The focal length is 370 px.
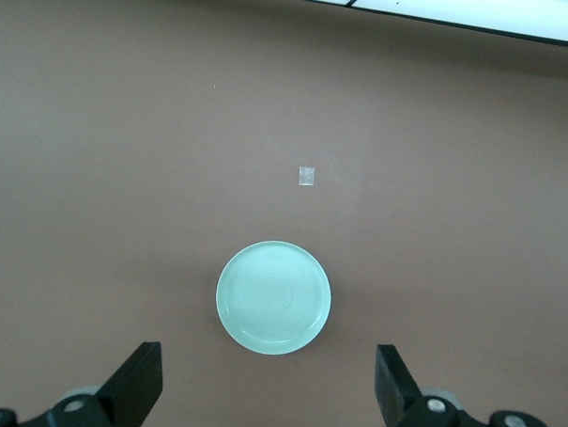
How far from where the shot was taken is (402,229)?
0.593 metres

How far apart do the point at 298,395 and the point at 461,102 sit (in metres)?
0.554

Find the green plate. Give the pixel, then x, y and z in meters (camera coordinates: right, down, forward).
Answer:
[273,298], at (-0.017, 0.140, 0.601)

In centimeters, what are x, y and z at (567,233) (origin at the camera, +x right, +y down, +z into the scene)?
(46.9, 3.3, 58.5)

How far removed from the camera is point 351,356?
0.600 m

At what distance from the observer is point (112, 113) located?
60.2cm

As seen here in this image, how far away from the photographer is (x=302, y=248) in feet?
1.927

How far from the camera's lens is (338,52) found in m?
0.590

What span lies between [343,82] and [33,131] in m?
0.517

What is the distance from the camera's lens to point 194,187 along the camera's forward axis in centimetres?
60.2

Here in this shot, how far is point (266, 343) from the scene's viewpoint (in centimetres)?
59.9

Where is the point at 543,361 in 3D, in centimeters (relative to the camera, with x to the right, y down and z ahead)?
(43.1, 24.6, 58.8)

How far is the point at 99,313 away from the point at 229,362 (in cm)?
23.2

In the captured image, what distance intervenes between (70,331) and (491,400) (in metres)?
0.712

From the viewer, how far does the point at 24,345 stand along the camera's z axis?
61.4cm
